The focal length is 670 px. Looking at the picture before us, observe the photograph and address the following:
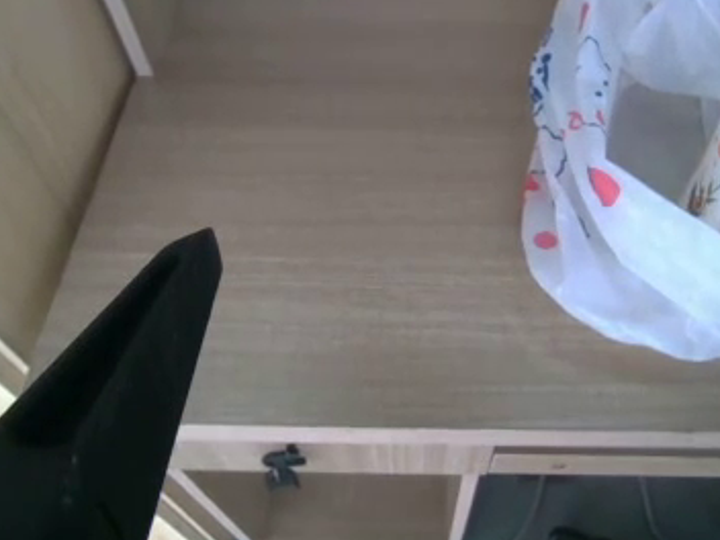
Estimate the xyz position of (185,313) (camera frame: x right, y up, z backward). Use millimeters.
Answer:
(-29, -8, -113)

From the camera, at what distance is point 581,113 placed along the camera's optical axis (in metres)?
0.392

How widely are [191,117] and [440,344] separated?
0.910 ft

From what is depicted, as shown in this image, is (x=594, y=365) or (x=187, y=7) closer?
(x=594, y=365)

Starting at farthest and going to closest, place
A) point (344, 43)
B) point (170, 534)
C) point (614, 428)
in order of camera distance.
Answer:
point (170, 534) → point (344, 43) → point (614, 428)

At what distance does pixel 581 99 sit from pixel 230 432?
11.52 inches

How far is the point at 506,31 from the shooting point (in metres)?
0.584

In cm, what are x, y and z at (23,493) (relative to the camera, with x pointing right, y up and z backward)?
(-3.7, -2.5, -7.5)

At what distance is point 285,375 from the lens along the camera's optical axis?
0.413 metres

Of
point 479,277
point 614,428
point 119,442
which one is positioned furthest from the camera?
point 479,277

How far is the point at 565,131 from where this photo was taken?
0.411 m

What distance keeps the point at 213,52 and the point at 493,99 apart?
0.243 metres

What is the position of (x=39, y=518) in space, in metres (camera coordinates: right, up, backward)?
(-0.034, -0.027, -0.073)

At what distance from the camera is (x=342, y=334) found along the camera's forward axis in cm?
42.7

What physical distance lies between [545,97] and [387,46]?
0.188 meters

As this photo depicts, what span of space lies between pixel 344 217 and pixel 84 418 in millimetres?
399

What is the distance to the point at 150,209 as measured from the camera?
489 mm

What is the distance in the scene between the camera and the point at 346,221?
1.567ft

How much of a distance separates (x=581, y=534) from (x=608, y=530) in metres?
0.041

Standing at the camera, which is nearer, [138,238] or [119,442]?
[119,442]

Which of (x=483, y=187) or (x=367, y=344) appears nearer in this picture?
(x=367, y=344)

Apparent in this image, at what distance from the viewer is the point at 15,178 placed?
1.423ft

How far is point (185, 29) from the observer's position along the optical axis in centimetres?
59.8
